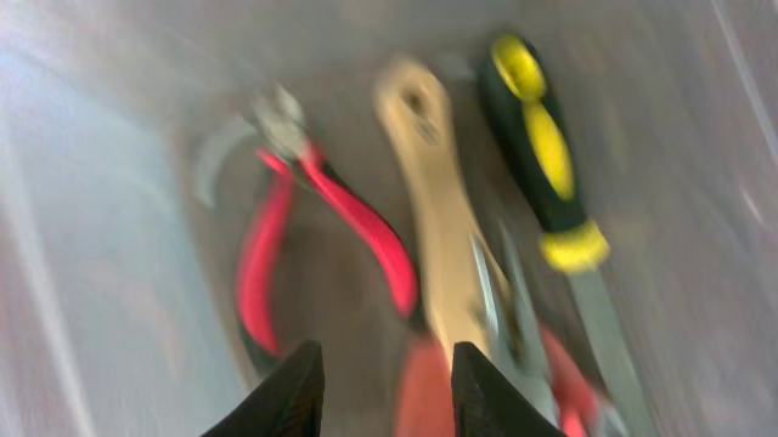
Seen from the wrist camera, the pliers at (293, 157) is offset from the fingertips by 4.0 cm left.
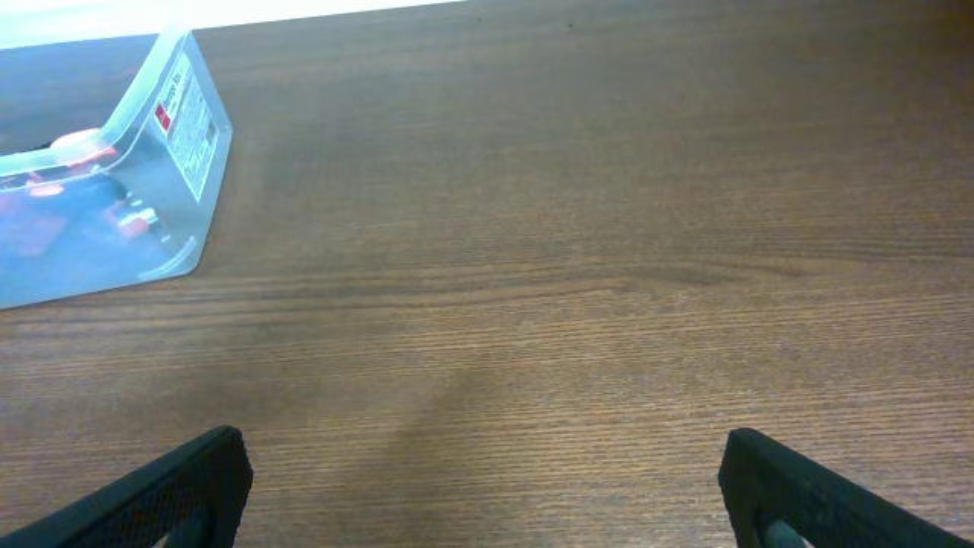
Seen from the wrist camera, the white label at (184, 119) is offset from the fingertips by 18.3 cm left.
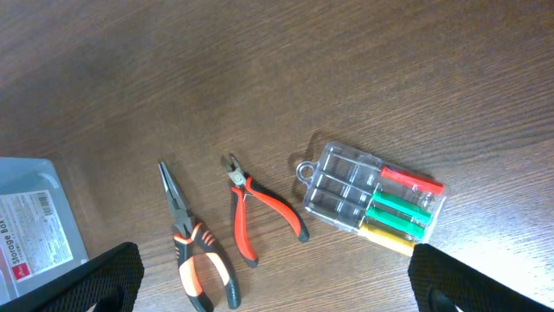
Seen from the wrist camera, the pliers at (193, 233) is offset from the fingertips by 8.3 cm left.
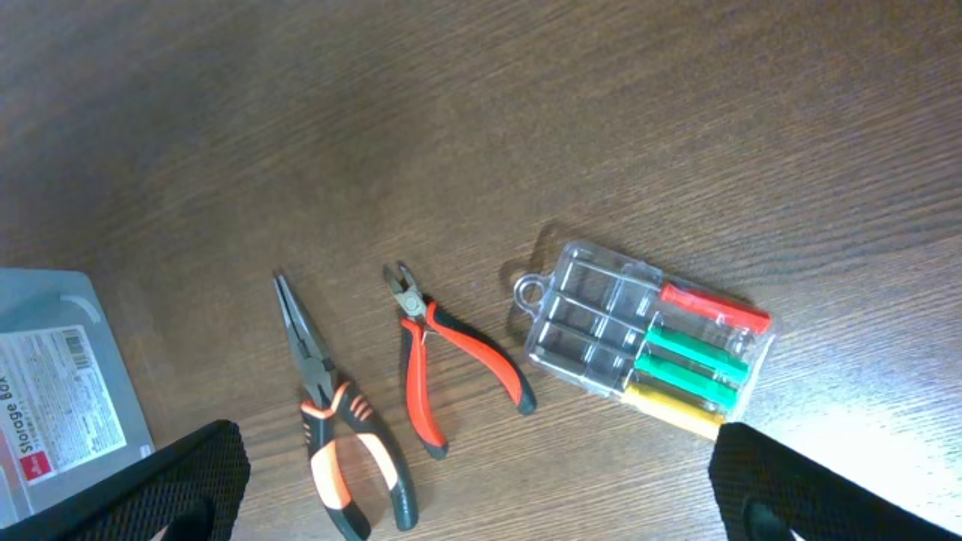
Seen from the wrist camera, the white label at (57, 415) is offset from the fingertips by 22.9 cm left.
